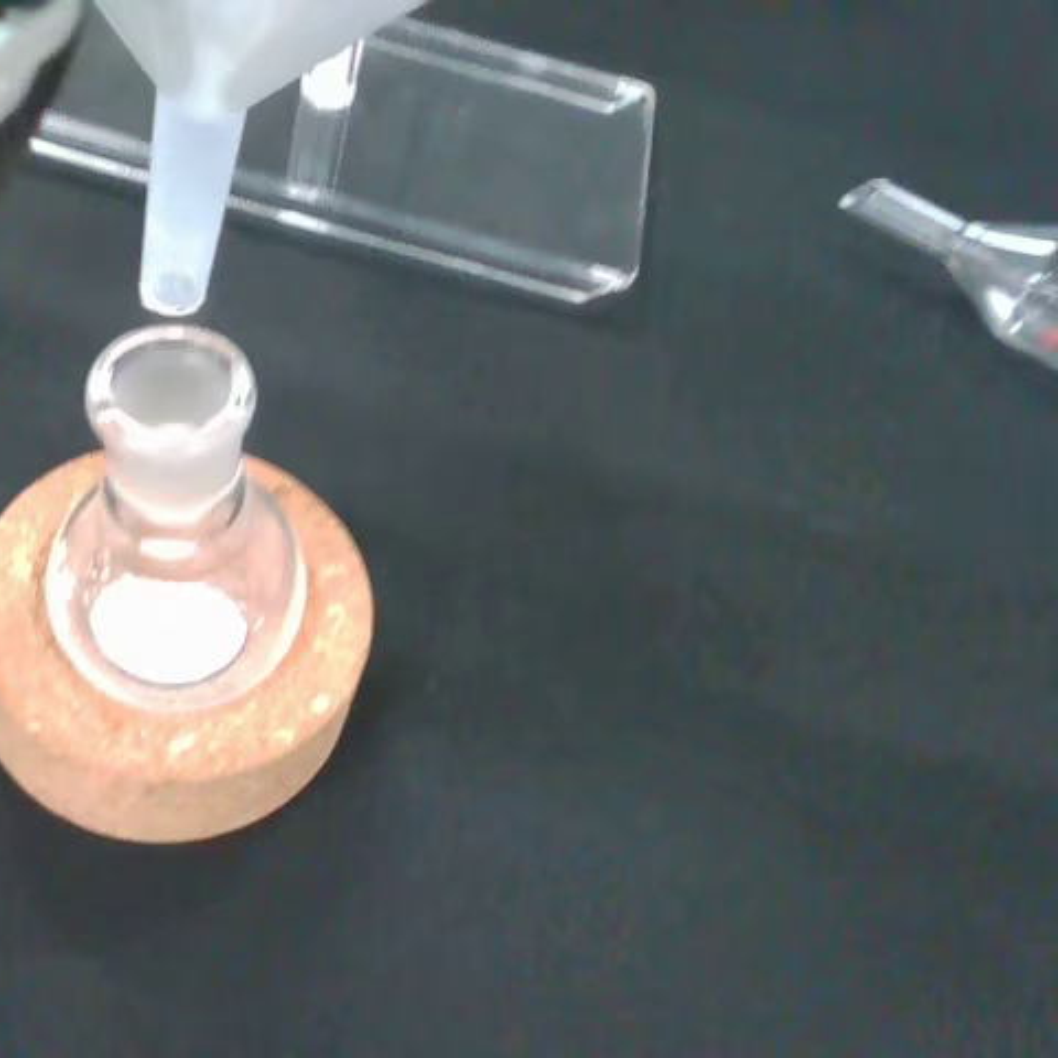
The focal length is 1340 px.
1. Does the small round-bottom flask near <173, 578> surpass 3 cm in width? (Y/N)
Y.
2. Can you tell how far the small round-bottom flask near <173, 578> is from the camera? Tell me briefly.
About 24.5 cm.
